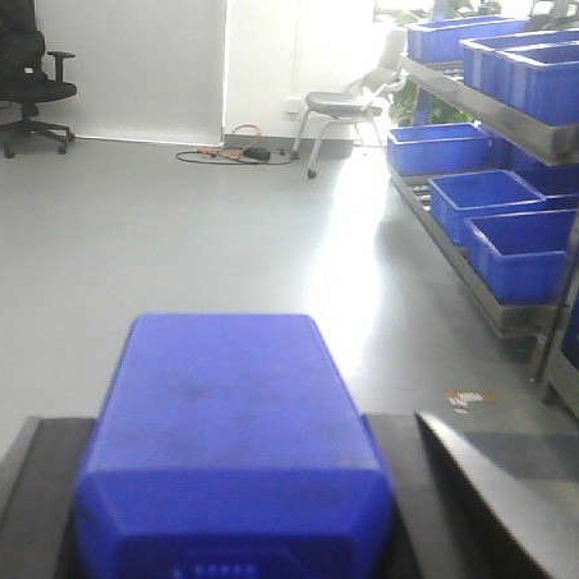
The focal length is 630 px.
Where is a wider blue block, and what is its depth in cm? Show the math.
Location: (233, 478)
Endpoints: (83, 463), (382, 463)
Size in pixels = 382 − 83 = 299 px
Physical size ≈ 3.9 cm
Distance from the camera = focal length × physical size ÷ size in pixels = 630 × 3.9 ÷ 299 = 8.2 cm
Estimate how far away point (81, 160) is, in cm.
388.9
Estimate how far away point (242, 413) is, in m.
0.09
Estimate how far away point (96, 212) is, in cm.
310.0
